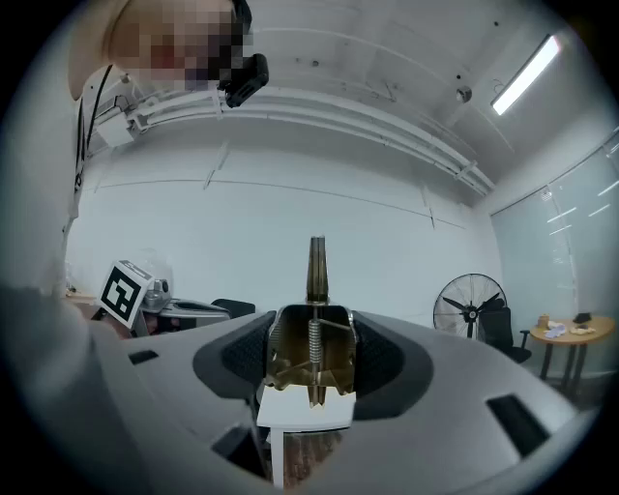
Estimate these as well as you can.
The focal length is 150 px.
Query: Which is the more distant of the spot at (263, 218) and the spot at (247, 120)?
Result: The spot at (247, 120)
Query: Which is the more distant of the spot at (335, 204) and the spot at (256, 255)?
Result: The spot at (335, 204)
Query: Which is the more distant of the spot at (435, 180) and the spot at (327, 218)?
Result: The spot at (435, 180)
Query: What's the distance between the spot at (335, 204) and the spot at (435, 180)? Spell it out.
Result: Six feet
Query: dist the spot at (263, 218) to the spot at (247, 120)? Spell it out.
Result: Five feet
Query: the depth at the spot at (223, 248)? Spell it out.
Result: Three feet
